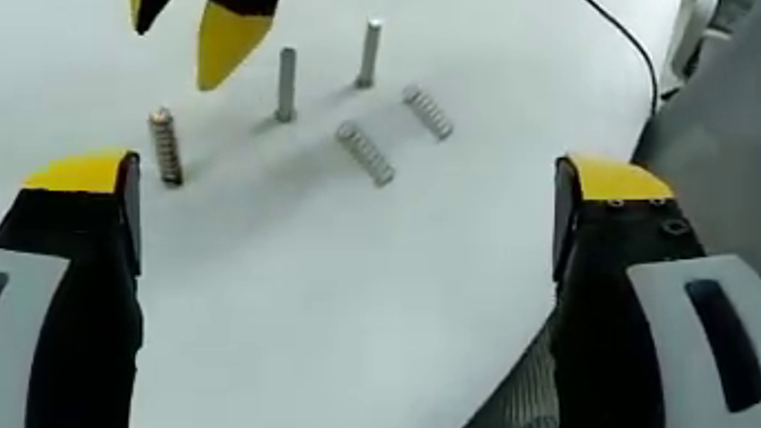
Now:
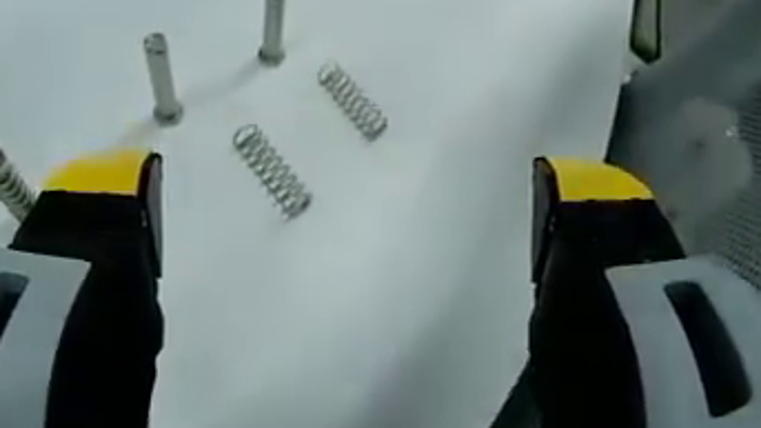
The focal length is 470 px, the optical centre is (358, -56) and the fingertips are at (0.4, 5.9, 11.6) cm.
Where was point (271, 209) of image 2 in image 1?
[363, 181]
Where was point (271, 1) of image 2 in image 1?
[370, 35]
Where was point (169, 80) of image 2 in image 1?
[291, 90]
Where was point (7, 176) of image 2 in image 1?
[172, 142]
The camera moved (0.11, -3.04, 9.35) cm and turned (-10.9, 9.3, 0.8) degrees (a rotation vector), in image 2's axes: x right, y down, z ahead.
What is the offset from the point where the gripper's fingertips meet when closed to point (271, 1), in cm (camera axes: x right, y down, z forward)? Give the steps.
Match in image 1: (370, 35)
Lens distortion: small
With the camera's turn undone = (370, 35) rotated by (10.9, -9.3, -0.8) degrees = (294, -55)
Disparity in y = -55 - 1 = -56 px
Pixels from centre = -55 - (-56) = 1 px
Depth = (focal length · move down - pixels from centre · move ahead) / disparity = (470 · (-3.04) - 1 · 9.35) / (-56) = (-1428.8 - 9.35) / (-56) = -1438.15 / (-56) = 25.7 cm
Right of the camera = (x - centre x) · depth / focal length = (271 - 358) · 25.7 / 470 = -4.8 cm
Down from the camera = (y - centre y) · depth / focal length = (1 - (-56)) · 25.7 / 470 = 3.1 cm
From the fingertips = (right, down, depth) - fingertips = (-4.8, 3.1, 25.7) - (0.4, 5.9, 11.6) = (-5.2, -2.8, 14.1) cm
Is that point where the fingertips would close? no
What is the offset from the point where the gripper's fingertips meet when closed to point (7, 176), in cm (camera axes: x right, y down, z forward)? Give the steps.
Match in image 1: (172, 142)
Lens distortion: too large to triangulate
Estimated depth ≈ 13.4 cm
Right of the camera ≈ -14.3 cm
Down from the camera ≈ 9.5 cm
From the fingertips = (right, down, depth) - fingertips = (-14.3, 9.5, 13.4) - (0.4, 5.9, 11.6) = (-14.7, 3.6, 1.8) cm
Is that point where the fingertips would close? no
